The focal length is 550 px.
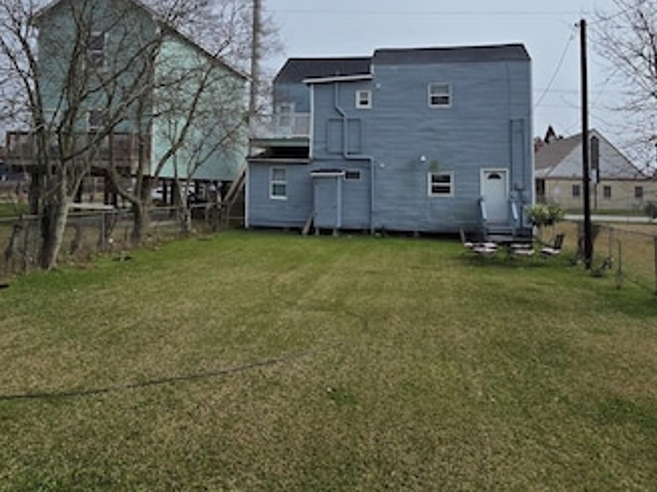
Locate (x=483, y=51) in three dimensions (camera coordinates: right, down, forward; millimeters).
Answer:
(5624, -7104, 19163)

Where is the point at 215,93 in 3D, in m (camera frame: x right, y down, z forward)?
(-3.52, -4.84, 16.85)

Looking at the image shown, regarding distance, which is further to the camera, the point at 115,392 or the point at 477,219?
the point at 477,219

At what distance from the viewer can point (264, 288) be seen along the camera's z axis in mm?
9649

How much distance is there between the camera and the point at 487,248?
1382 centimetres

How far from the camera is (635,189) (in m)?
40.7

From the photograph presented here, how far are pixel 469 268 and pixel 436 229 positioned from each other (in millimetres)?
6796

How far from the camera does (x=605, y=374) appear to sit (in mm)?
5616

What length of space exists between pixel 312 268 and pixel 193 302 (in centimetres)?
400

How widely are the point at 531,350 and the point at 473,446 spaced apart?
102 inches

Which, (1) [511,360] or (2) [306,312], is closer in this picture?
(1) [511,360]

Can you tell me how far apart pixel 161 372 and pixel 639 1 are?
30.4 ft

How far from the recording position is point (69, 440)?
13.5ft

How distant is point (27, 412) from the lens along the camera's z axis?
4.57m

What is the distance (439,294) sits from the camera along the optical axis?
9437mm

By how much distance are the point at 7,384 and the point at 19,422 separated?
0.91 m

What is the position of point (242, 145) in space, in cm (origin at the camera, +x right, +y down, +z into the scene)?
(-312, -373, 1980)

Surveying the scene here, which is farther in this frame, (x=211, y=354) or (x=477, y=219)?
(x=477, y=219)

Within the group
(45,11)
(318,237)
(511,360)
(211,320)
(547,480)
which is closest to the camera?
(547,480)

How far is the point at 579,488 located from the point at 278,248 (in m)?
12.5

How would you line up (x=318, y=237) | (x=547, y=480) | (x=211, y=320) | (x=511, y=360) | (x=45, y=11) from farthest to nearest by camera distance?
(x=318, y=237)
(x=45, y=11)
(x=211, y=320)
(x=511, y=360)
(x=547, y=480)

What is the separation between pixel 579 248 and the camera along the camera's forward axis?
1410cm

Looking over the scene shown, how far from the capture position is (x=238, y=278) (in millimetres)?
10601
